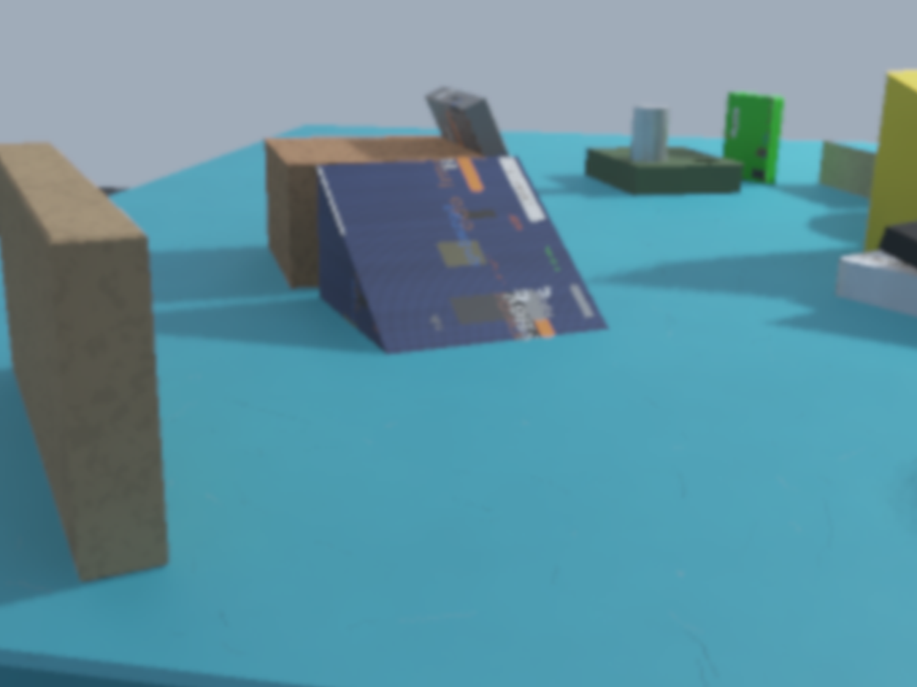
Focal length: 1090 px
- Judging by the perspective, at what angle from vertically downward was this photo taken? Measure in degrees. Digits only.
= 72
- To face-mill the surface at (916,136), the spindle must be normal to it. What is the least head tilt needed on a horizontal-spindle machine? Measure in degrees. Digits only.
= 0
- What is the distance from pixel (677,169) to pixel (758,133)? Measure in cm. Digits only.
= 8.5
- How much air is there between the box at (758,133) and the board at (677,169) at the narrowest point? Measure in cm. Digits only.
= 2.2
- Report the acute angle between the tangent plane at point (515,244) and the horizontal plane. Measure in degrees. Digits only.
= 34
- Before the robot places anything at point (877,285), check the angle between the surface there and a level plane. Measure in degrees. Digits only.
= 89
